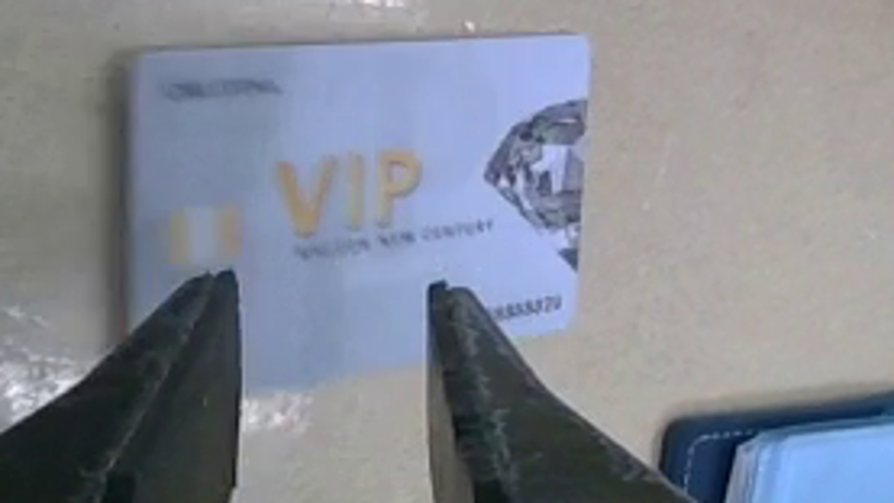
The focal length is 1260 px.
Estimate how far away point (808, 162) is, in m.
0.254
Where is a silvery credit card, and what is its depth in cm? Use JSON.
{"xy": [366, 172], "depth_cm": 20.2}
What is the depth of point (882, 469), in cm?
26.2
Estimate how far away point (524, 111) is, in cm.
21.7
